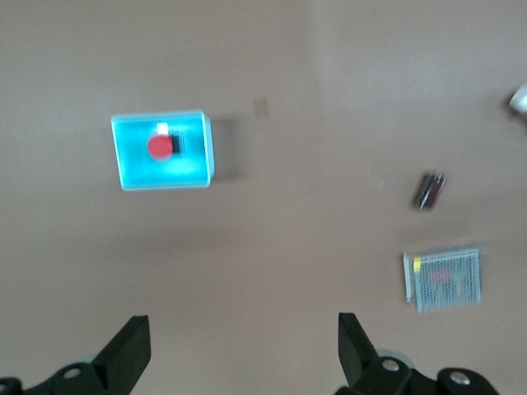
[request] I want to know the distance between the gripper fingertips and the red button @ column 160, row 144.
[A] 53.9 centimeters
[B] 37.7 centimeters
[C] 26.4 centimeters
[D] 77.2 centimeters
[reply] B
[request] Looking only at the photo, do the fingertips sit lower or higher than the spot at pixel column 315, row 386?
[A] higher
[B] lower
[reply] A
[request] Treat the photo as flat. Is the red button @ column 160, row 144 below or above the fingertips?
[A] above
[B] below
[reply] A
